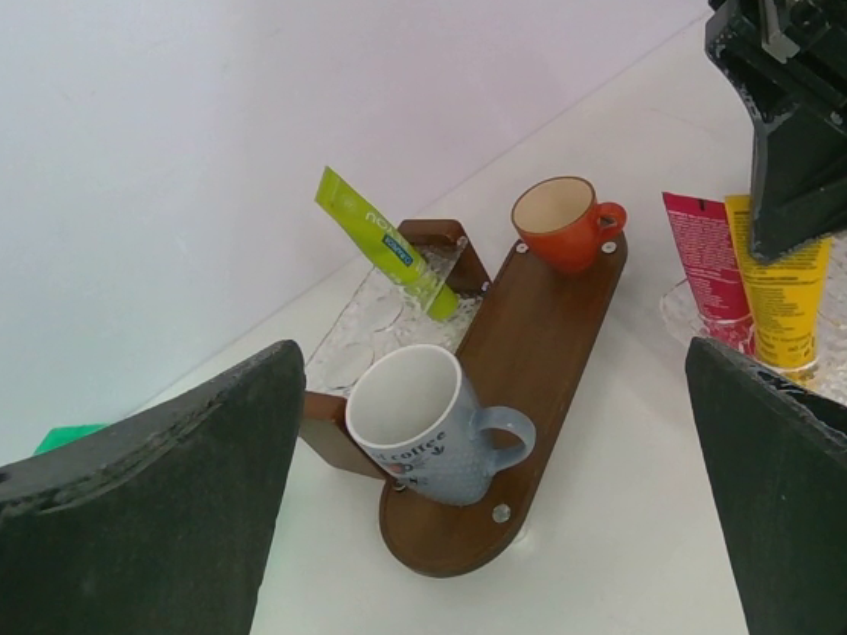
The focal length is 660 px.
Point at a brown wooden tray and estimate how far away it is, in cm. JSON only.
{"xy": [540, 352], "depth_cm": 46.7}
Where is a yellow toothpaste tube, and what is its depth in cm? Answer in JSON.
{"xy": [783, 291], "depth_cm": 29.8}
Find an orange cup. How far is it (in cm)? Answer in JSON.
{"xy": [562, 224], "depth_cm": 49.1}
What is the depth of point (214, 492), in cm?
10.2
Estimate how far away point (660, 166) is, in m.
0.604
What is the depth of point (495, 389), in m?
0.456
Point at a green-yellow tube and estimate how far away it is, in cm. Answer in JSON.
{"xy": [380, 238], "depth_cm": 48.2}
